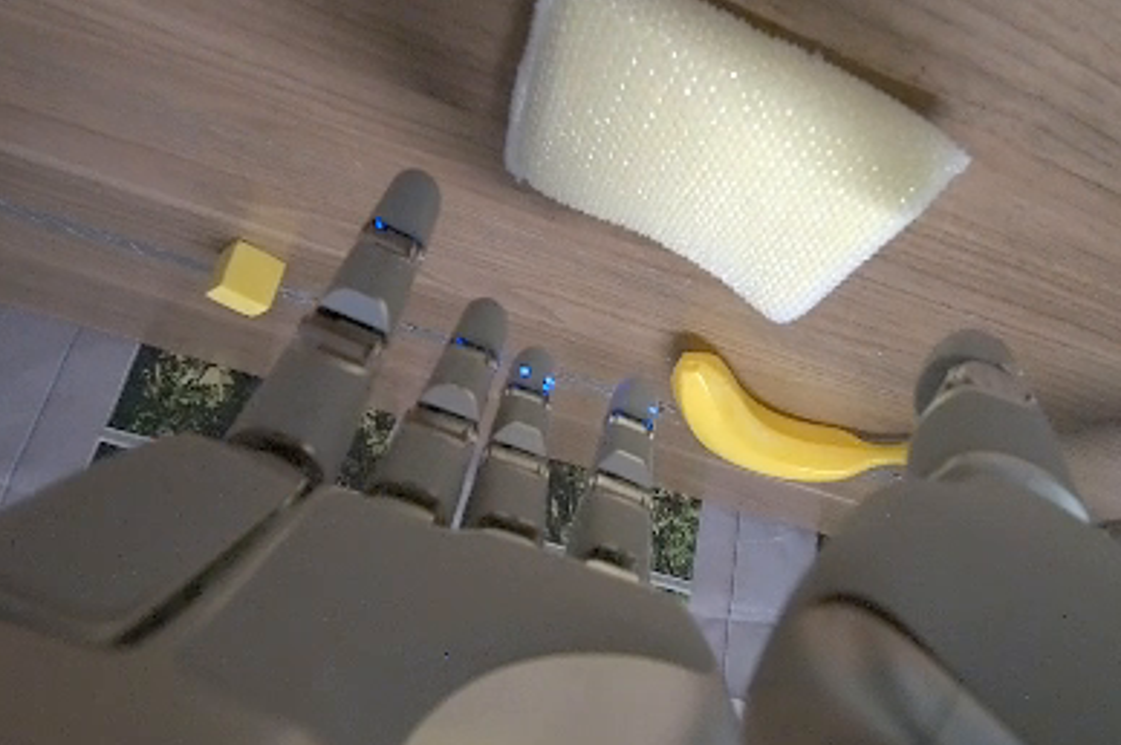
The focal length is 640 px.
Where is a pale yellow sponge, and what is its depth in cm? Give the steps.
Location: (720, 154)
Opposite edges: (530, 38), (885, 243)
Size in the image = sqrt((885 - 530)^2 + (243 - 38)^2) = 410 px
True size ≈ 10.2 cm
Distance from the camera = focal length * true size / size in the image = 640 * 10.2 / 410 = 15.9 cm
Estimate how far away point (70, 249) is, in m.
0.391
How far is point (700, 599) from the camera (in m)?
0.675
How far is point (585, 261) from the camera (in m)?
0.267
